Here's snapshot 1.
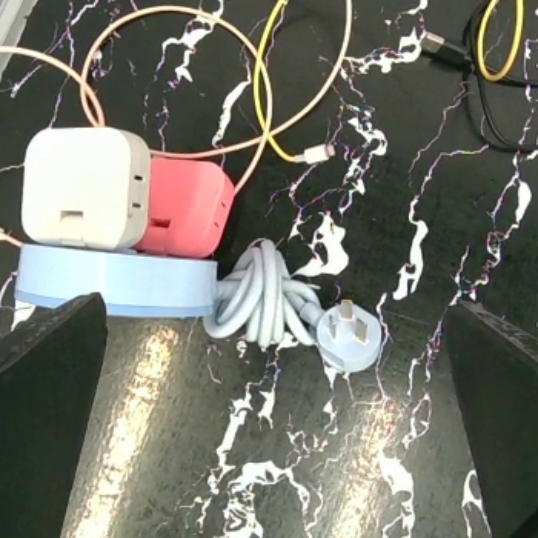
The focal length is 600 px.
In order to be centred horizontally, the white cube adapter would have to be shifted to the right.
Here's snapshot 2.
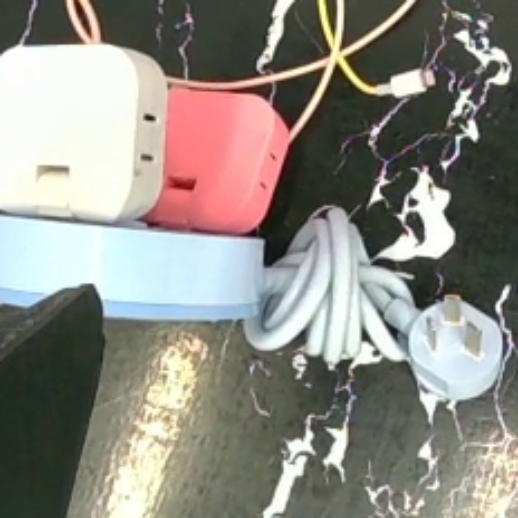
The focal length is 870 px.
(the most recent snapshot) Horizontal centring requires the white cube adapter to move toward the right.
